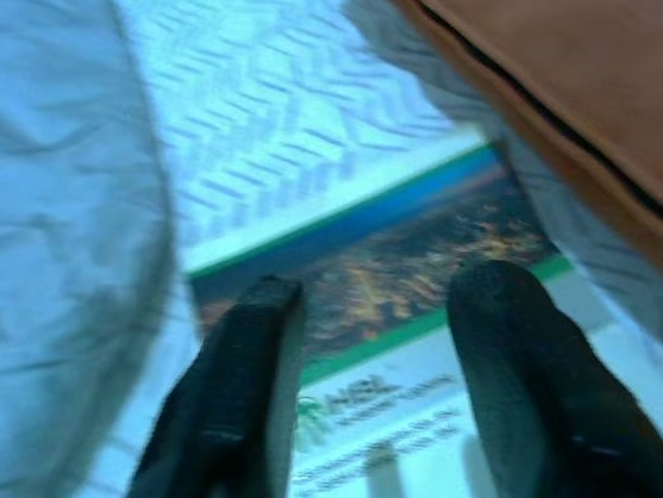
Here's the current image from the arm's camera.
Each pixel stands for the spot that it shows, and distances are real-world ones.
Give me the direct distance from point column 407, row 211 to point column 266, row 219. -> 86 mm.
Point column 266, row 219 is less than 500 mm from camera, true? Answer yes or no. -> Yes.
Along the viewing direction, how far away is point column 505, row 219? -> 259 mm.
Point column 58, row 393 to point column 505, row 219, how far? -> 237 mm.
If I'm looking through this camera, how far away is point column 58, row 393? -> 223 mm.
